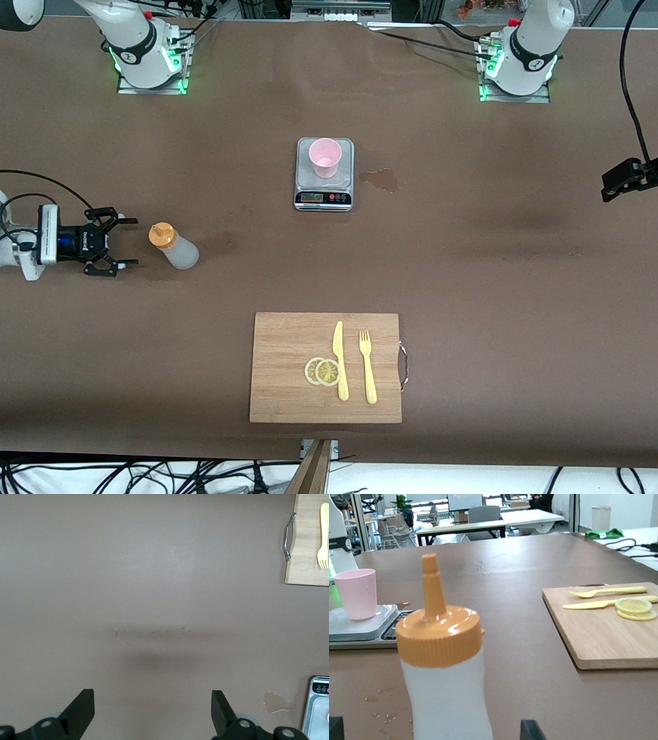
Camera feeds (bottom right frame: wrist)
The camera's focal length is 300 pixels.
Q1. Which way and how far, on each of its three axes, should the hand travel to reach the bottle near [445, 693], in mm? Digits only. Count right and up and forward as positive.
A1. 6, 13, 15

